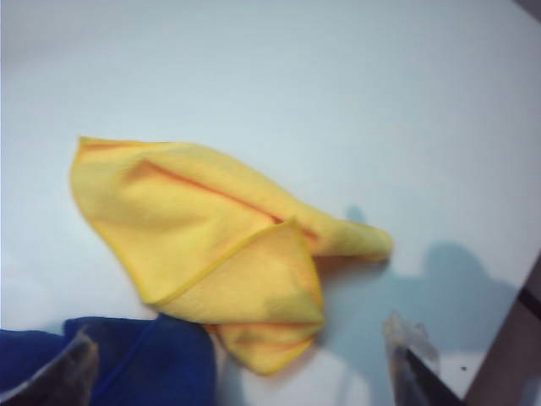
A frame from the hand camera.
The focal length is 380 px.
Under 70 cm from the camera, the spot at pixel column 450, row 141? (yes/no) yes
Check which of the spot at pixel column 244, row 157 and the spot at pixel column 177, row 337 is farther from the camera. It would be the spot at pixel column 244, row 157.
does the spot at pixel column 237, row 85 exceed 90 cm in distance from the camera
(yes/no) no
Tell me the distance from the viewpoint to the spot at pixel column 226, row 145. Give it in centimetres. Maybe 35.4 cm.
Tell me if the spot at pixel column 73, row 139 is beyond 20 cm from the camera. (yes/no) yes
